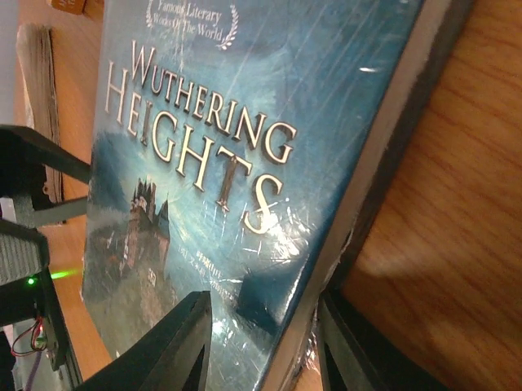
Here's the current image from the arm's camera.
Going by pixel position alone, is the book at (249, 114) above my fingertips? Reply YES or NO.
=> YES.
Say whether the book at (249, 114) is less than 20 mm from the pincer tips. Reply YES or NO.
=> NO.
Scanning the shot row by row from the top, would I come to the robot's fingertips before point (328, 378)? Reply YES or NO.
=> YES.
